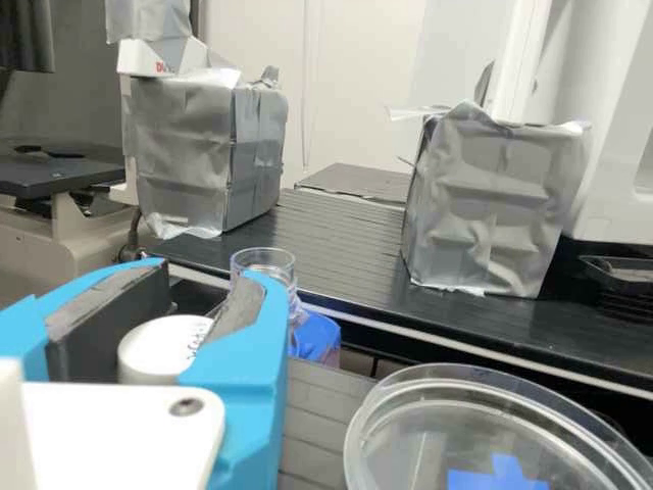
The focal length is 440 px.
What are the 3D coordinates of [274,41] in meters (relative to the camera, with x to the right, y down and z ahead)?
(-0.142, -0.520, 1.142)

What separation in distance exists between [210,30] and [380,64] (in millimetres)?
471

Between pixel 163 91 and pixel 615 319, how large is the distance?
0.353m

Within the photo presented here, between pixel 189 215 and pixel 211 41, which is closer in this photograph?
pixel 189 215

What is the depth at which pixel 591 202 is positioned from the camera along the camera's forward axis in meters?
0.298

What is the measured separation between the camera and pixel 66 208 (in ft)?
1.300

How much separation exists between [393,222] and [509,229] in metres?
0.171

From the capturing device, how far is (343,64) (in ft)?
3.622

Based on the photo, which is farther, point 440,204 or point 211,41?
point 211,41

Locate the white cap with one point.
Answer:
(157,348)

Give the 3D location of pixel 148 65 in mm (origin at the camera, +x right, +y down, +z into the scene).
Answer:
(-133, -131, 329)

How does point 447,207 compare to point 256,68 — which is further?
point 256,68

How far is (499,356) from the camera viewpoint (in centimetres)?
24.7

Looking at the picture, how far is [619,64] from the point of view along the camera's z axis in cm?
27.5

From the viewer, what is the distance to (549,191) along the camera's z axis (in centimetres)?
28.2

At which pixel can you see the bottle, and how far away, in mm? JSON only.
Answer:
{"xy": [314, 338], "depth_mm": 244}

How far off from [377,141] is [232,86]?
84.5 cm

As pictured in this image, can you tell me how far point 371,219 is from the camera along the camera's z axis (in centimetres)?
45.2

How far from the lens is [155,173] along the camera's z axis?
36.1cm
